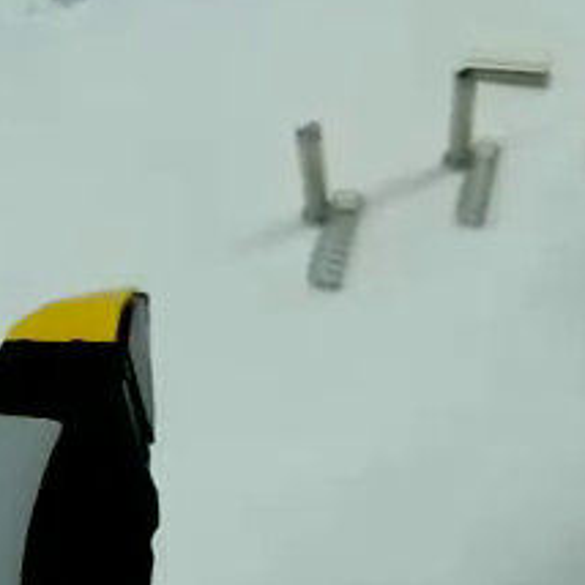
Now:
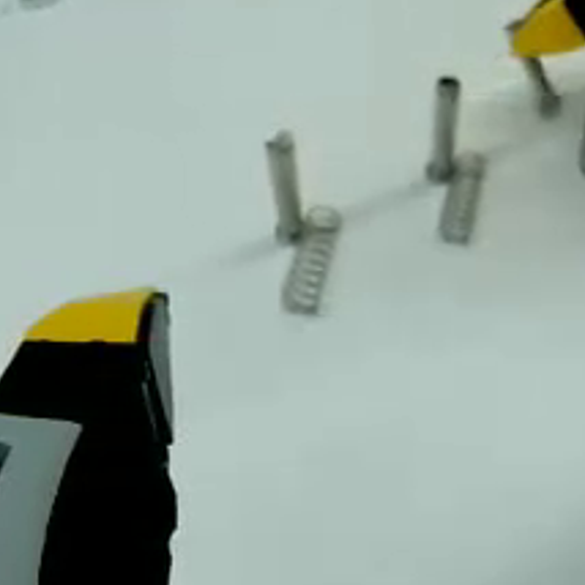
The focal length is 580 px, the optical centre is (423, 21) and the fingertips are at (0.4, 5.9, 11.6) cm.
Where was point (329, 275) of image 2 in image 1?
[352, 255]
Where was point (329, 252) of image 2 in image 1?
[352, 234]
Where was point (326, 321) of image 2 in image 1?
[349, 299]
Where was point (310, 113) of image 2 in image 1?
[334, 103]
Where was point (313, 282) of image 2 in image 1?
[337, 261]
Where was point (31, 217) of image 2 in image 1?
[61, 205]
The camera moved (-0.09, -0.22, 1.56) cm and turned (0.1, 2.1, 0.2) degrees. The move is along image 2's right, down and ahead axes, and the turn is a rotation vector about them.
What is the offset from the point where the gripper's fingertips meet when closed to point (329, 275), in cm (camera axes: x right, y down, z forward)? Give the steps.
Match in image 1: (352, 255)
Lens distortion: too large to triangulate
Estimated depth ≈ 23.5 cm
Right of the camera ≈ -4.1 cm
Down from the camera ≈ 11.1 cm
From the fingertips = (right, down, depth) - fingertips = (-4.1, 11.1, 23.5) - (0.4, 5.9, 11.6) = (-4.5, 5.2, 11.9) cm
If I closed now, would that point be between the fingertips? no
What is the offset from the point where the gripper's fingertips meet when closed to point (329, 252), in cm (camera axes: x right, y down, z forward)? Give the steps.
Match in image 1: (352, 234)
Lens distortion: too large to triangulate
Estimated depth ≈ 24.5 cm
Right of the camera ≈ -4.2 cm
Down from the camera ≈ 10.5 cm
From the fingertips = (right, down, depth) - fingertips = (-4.2, 10.5, 24.5) - (0.4, 5.9, 11.6) = (-4.6, 4.6, 12.9) cm
If I closed now, would that point be between the fingertips? no
